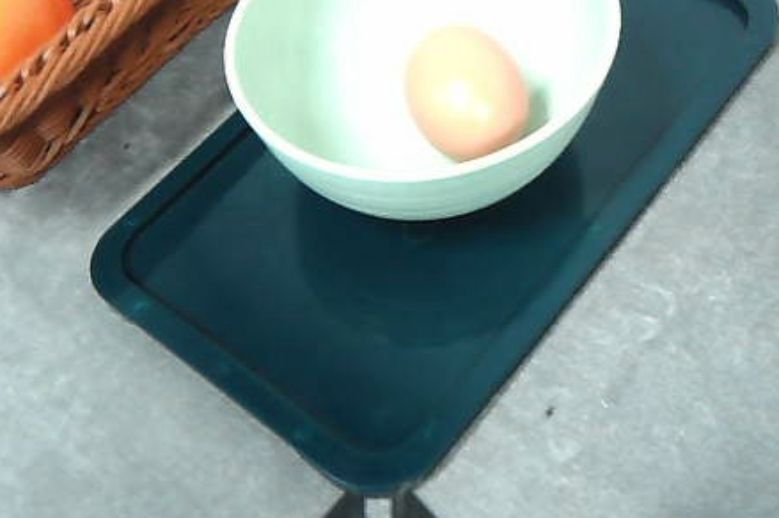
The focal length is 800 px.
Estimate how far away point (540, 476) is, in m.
0.258
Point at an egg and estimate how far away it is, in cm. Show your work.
Pixel: (465, 91)
Edge pixels: (412, 116), (515, 65)
Apparent size = sqrt((515 - 412)**2 + (116 - 65)**2) = 115 px
Actual size ~ 4.2 cm
Depth = focal length * actual size / apparent size = 800 * 4.2 / 115 = 29.2 cm
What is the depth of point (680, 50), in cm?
32.8
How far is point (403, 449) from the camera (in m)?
0.261
